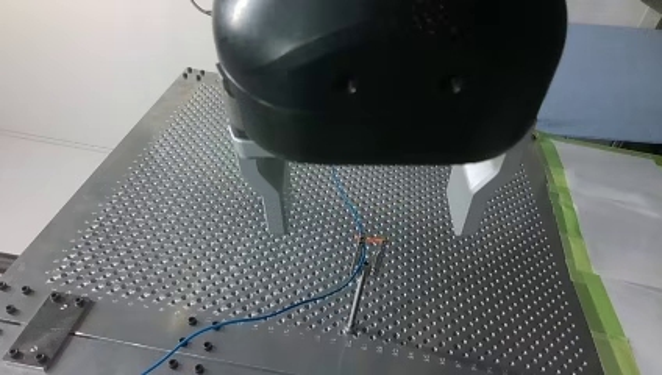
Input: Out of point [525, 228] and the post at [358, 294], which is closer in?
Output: That would be the post at [358, 294].
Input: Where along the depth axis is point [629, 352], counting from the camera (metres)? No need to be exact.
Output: That's 0.65 metres.
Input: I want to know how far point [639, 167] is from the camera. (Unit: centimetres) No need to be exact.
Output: That's 104 centimetres.
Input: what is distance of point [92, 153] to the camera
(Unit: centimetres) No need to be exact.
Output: Around 191 centimetres.
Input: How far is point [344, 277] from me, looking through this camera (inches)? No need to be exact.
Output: 27 inches or so.
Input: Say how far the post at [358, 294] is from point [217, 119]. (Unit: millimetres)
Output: Around 544 millimetres.
